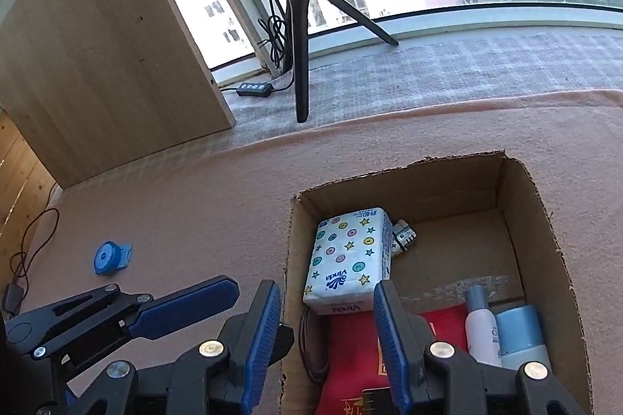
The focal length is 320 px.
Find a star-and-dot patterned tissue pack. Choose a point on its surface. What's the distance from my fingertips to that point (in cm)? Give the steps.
Where the fingertips would meet: at (328, 295), depth ≈ 12.9 cm
Star-and-dot patterned tissue pack: at (350, 262), depth ≈ 20.5 cm
Ahead = object depth - fingertip depth = 20.5 - 12.9 = 7.6 cm
Right of the fingertips ≈ 1.5 cm
Down from the fingertips ≈ -0.1 cm
Straight-line distance = sqrt(ahead^2 + right^2 + down^2) = sqrt(7.6^2 + 1.5^2 + (-0.1)^2) = 7.7 cm
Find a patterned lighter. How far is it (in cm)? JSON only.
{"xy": [402, 236], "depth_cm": 24.0}
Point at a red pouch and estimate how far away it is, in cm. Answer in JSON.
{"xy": [350, 365], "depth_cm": 17.6}
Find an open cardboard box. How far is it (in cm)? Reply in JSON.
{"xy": [552, 241], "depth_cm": 15.6}
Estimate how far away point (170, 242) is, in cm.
35.0
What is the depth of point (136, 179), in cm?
46.2
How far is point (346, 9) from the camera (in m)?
0.353
